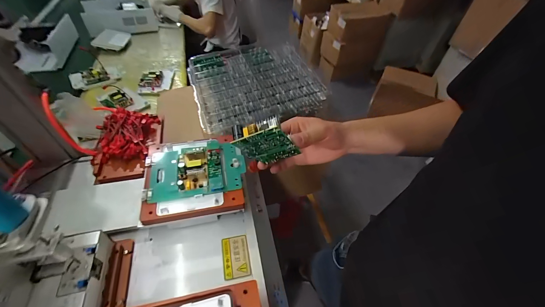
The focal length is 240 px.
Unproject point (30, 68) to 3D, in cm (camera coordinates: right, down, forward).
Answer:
(-107.7, -37.8, 108.3)

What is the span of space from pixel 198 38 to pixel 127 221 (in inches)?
56.16

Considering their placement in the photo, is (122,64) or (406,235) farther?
(122,64)

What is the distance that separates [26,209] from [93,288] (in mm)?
180

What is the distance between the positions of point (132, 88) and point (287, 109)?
84.1cm

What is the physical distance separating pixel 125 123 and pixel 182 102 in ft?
1.41

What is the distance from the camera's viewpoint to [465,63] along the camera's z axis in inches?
68.47

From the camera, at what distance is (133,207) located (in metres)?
0.52

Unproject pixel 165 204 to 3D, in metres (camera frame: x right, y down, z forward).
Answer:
(-0.209, 0.101, 0.478)

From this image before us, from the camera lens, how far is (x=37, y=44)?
118.8 centimetres

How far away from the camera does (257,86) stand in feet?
2.55

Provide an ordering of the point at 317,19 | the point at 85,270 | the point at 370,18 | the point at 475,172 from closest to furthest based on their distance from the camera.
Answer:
the point at 85,270
the point at 475,172
the point at 370,18
the point at 317,19

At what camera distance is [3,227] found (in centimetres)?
25.6

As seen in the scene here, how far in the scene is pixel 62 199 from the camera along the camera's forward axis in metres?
0.52

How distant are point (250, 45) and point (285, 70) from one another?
0.17 m

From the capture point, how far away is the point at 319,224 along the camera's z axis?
1.42 meters

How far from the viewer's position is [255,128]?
0.921ft

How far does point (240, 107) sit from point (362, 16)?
1.85 m

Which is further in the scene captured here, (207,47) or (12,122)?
(207,47)

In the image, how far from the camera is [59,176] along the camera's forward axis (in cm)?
56.8

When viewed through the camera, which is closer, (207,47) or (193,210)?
(193,210)

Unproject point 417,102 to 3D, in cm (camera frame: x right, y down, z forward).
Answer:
(109.3, -38.8, 184.1)

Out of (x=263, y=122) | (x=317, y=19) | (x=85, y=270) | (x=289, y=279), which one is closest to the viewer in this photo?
(x=263, y=122)
